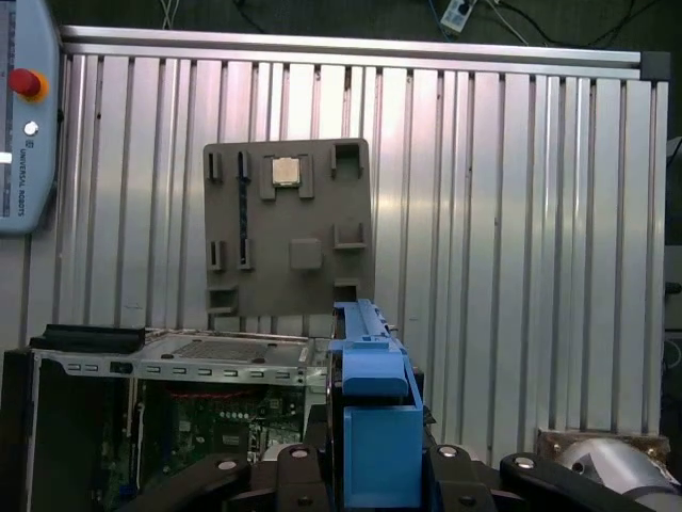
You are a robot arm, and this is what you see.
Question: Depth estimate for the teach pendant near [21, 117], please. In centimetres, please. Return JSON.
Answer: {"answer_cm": 50}

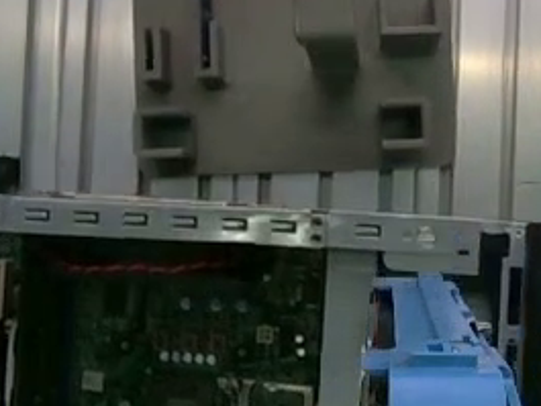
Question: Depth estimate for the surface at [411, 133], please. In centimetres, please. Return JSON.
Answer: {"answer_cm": 50}

